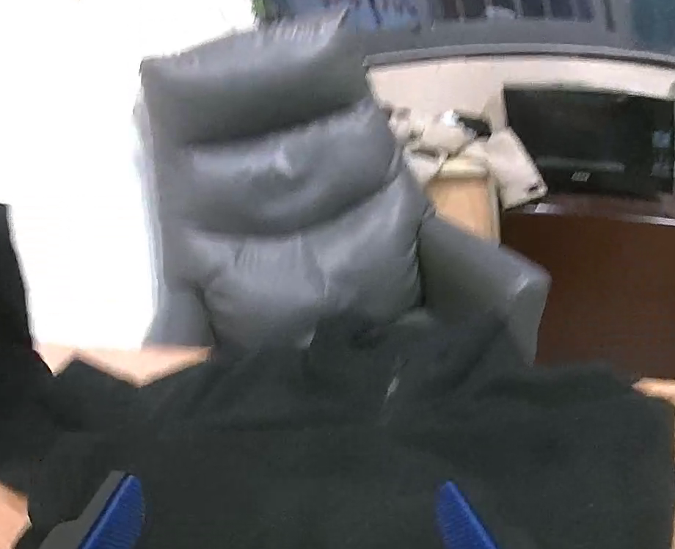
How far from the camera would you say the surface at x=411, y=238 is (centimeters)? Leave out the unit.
107.1
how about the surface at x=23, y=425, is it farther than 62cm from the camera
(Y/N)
N
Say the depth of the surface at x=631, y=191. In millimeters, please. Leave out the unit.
1146
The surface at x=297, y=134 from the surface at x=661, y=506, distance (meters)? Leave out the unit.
0.963
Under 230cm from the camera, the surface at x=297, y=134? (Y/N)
Y
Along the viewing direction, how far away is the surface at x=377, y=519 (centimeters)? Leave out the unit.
26.8
